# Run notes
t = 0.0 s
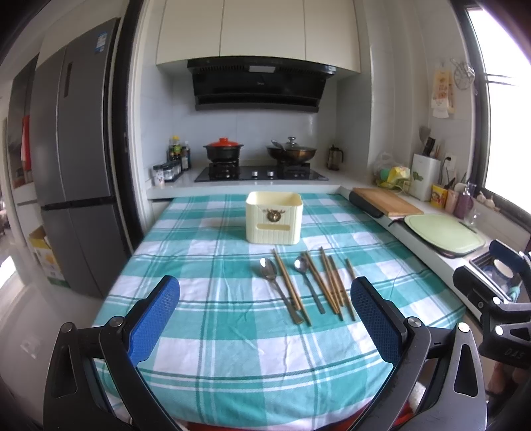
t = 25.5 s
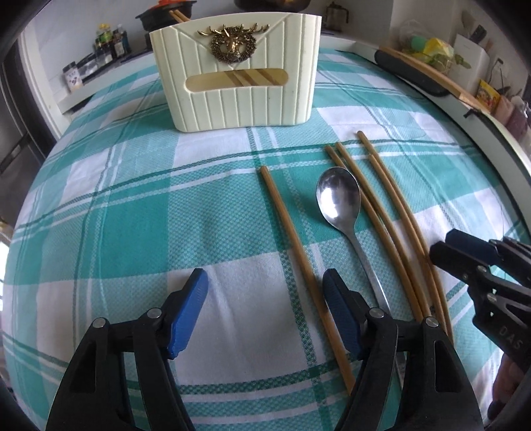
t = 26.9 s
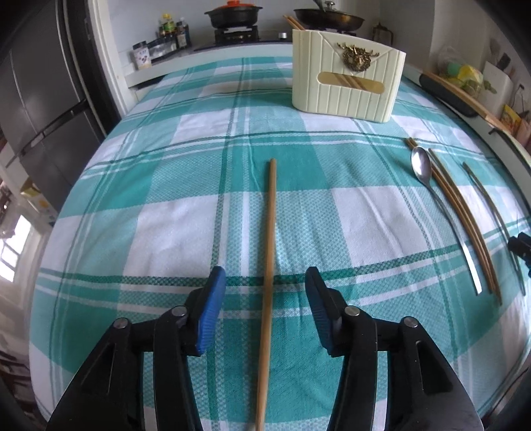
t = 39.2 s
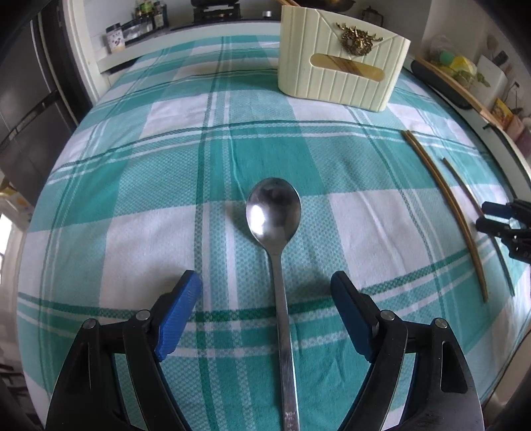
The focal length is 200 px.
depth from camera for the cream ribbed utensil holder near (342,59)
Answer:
172 mm
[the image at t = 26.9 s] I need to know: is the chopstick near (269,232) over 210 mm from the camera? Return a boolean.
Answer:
False
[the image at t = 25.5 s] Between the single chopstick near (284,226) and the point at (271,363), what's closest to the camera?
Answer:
The point at (271,363)
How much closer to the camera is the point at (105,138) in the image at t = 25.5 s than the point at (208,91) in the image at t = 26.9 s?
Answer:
127 mm
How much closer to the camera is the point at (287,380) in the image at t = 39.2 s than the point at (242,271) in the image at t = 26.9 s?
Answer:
47 mm
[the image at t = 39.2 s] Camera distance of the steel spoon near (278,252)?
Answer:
127 mm
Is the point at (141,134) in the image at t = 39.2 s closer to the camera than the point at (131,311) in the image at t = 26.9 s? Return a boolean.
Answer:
False
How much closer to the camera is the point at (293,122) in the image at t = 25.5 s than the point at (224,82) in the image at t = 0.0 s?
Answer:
890 mm
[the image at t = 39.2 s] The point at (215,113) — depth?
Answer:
204 mm
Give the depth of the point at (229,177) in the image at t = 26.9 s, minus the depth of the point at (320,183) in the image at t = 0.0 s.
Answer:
-868 mm
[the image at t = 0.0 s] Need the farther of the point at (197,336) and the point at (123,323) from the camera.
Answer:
The point at (197,336)
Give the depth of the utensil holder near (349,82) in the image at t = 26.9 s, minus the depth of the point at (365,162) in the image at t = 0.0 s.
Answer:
-910 mm
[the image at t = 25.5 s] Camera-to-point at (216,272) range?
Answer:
123 mm
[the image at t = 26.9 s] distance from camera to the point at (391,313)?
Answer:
109 mm
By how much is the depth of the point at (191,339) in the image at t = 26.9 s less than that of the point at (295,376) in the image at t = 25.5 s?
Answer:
23 mm
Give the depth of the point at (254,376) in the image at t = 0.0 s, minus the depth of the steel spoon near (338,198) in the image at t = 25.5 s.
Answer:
110 mm
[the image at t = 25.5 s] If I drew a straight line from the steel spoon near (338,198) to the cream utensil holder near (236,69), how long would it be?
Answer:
142 mm
